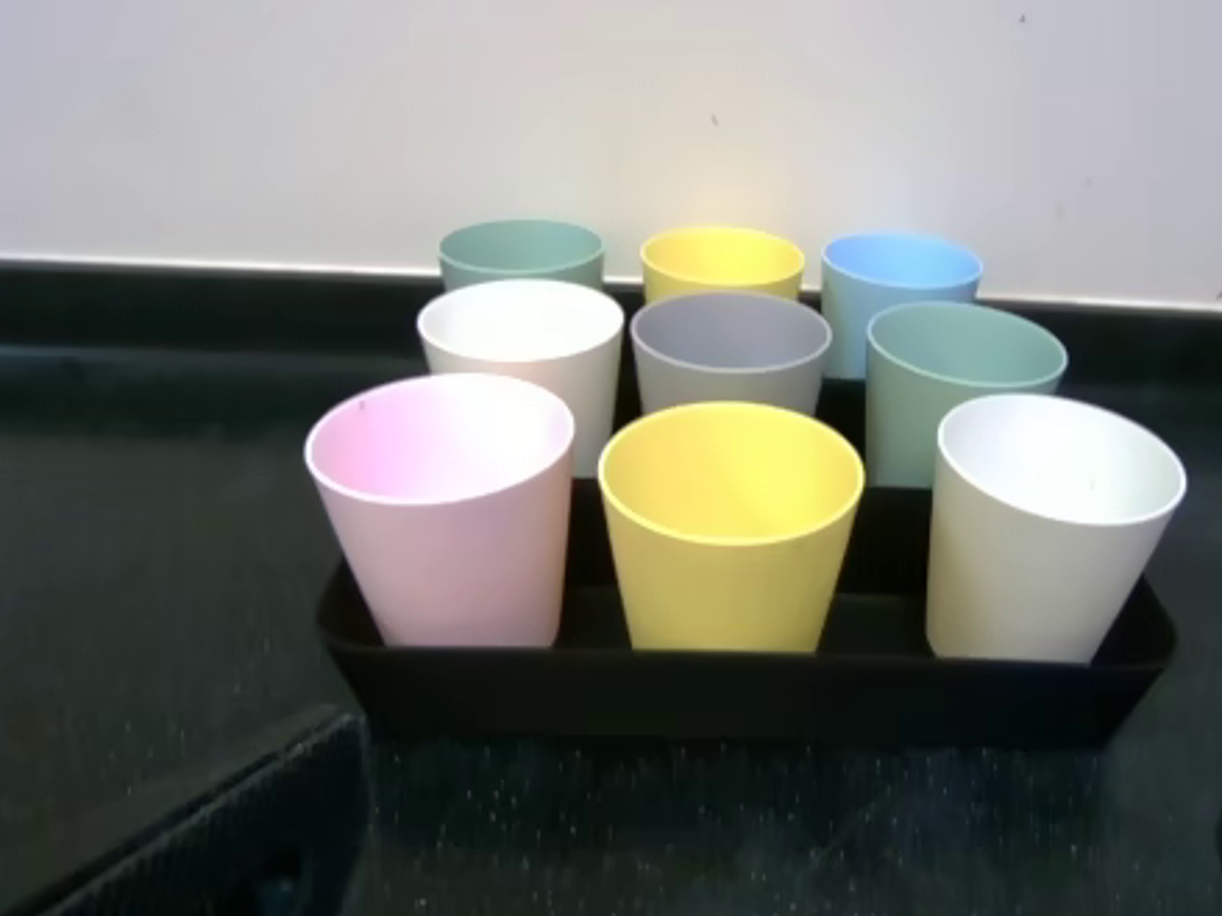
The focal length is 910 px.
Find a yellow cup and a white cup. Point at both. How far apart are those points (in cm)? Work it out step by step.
Yellow cup: pixel (730, 477), depth ≈ 29.2 cm
White cup: pixel (1059, 488), depth ≈ 29.7 cm
Gap across the image ≈ 10.8 cm
Depth gap = 29.7 − 29.2 = 0.5 cm
Straight-line distance = √(gap across the image² + depth gap²) = √(10.8² + 0.5²) = 10.8 cm
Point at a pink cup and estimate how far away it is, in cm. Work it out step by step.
Pixel: (441, 455)
Opposite edges: (439, 377), (439, 644)
Size in the image = 644 − 377 = 267 px
Physical size ≈ 8.2 cm
Distance from the camera = focal length × physical size ÷ size in the image = 910 × 8.2 ÷ 267 = 27.9 cm
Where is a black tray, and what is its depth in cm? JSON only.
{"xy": [872, 694], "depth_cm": 26.5}
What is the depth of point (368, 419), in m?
0.27
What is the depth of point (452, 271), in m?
0.39
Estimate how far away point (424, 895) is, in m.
0.24
